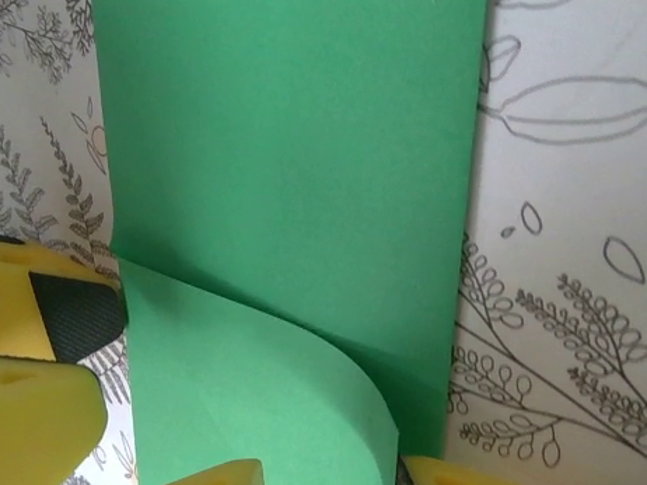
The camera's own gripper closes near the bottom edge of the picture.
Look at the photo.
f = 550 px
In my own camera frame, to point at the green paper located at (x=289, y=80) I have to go up.
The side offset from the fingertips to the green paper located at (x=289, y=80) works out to 0.7cm left.
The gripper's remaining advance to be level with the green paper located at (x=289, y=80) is 3.3cm.
